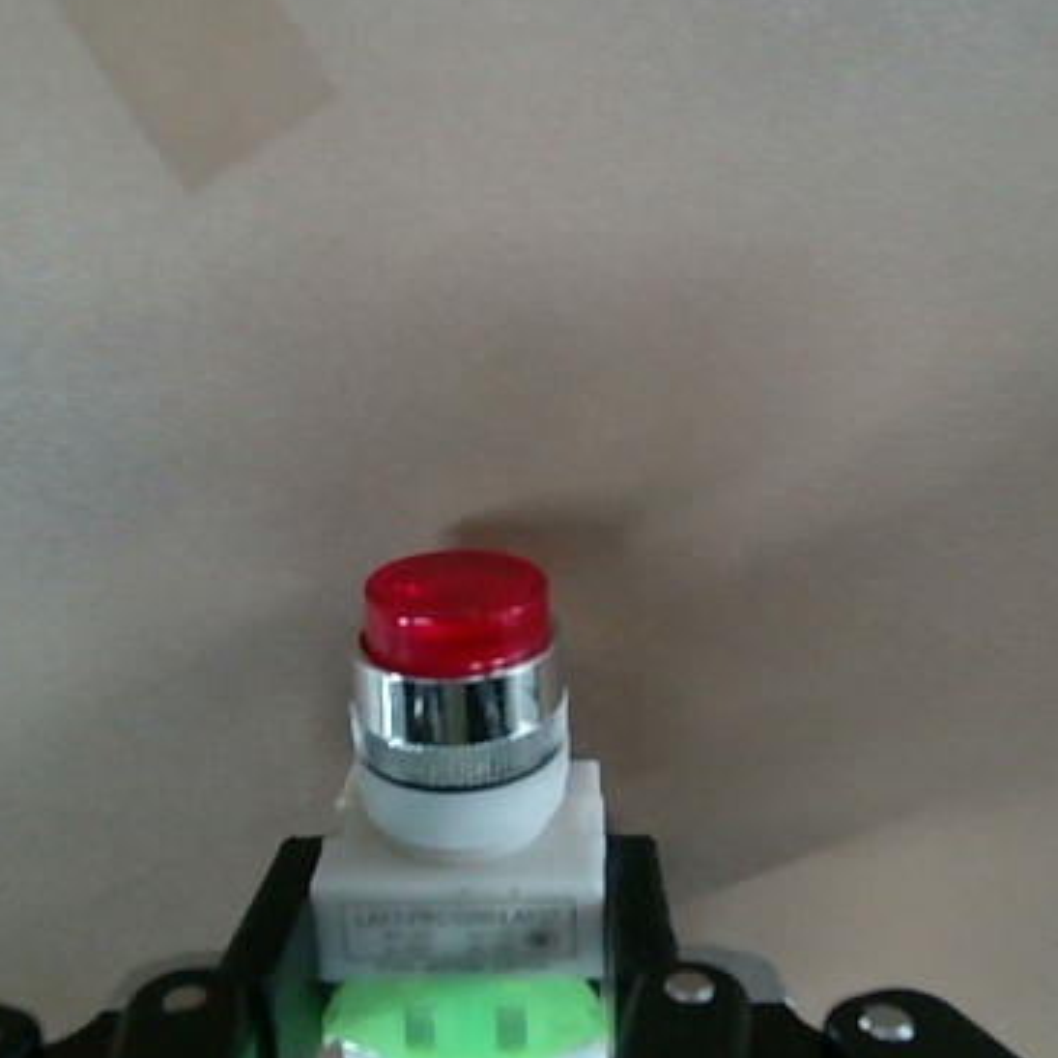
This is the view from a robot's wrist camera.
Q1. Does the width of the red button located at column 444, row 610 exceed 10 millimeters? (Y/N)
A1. Y

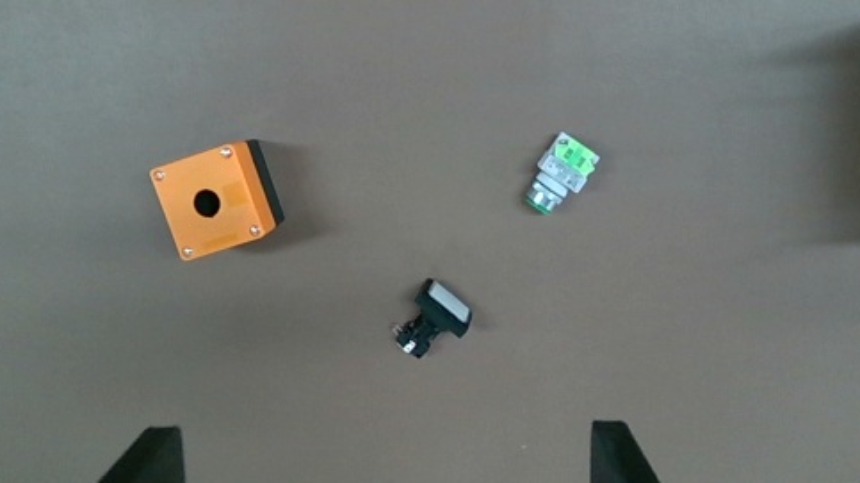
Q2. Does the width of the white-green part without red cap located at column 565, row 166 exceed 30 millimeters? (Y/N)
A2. Y

